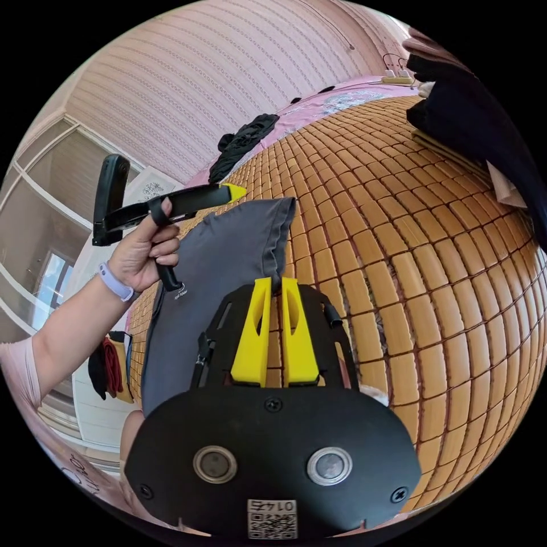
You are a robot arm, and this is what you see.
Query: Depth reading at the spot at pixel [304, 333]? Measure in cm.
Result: 7.5
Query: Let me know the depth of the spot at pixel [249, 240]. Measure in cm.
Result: 25.9
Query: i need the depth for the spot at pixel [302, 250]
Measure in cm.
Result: 19.3
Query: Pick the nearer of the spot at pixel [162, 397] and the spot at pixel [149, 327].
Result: spot at pixel [162, 397]
